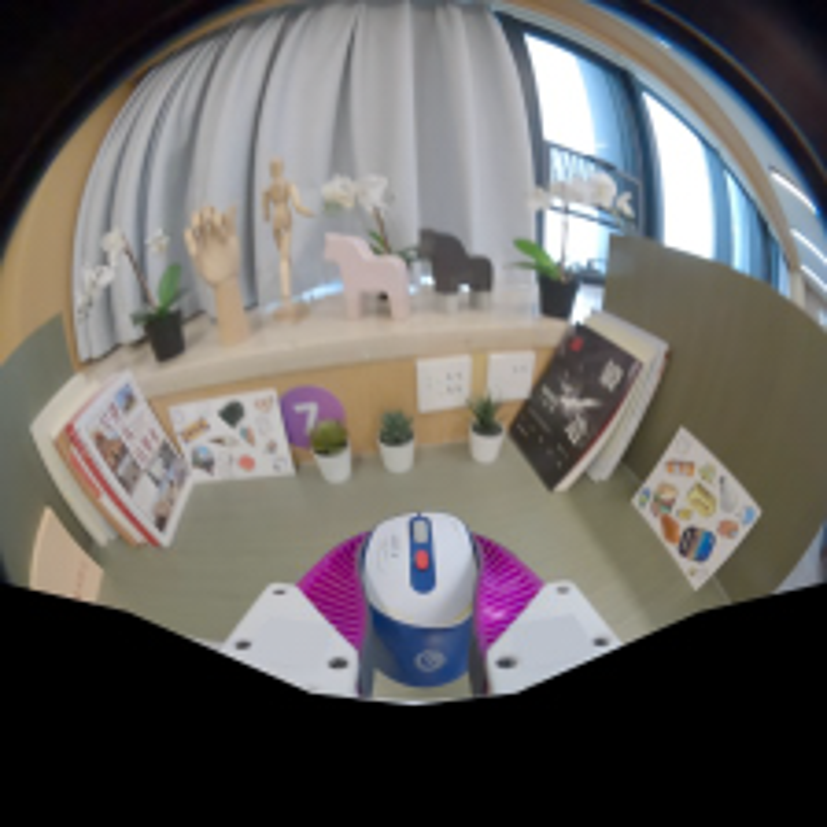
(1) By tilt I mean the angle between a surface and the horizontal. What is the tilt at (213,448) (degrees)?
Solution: 80
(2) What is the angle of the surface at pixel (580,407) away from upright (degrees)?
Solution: 25
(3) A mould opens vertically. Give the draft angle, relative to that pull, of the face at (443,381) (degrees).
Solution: 5
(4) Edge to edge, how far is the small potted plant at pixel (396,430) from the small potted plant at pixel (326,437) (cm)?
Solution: 5
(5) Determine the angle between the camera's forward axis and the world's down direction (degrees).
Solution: 58
